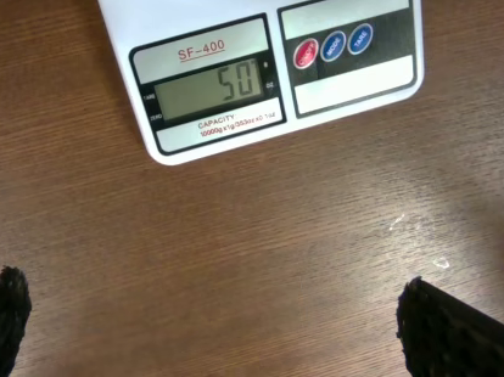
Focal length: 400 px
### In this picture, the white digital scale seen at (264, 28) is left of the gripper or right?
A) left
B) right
B) right

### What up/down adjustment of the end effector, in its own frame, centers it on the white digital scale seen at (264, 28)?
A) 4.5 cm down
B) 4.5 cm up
B) 4.5 cm up

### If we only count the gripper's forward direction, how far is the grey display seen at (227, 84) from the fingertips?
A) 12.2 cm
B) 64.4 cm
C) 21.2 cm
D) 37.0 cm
A) 12.2 cm

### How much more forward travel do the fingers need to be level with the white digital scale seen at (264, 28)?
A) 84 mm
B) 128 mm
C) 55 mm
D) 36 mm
B) 128 mm

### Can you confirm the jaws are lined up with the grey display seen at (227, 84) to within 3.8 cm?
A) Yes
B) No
A) Yes

